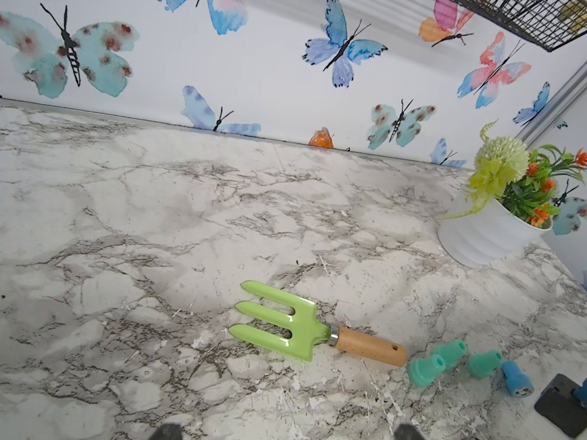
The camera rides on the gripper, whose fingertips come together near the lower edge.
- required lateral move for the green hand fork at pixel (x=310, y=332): right
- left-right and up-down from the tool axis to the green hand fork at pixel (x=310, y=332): right 3 cm and down 15 cm
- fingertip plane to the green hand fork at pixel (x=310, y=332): 22 cm
